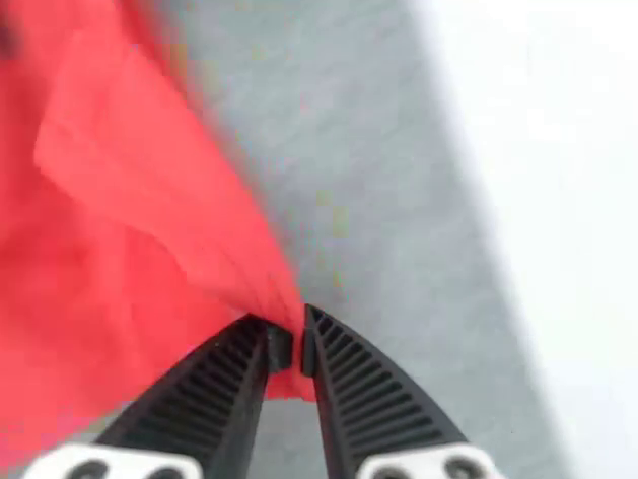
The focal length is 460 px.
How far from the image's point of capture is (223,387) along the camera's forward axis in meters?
0.098

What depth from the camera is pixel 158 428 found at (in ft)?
0.272

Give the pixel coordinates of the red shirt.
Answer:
[115, 250]

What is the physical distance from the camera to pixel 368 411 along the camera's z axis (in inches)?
3.63

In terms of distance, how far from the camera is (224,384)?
100 mm

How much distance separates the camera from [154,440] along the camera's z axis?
0.269ft

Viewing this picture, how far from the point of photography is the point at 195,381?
9.9cm
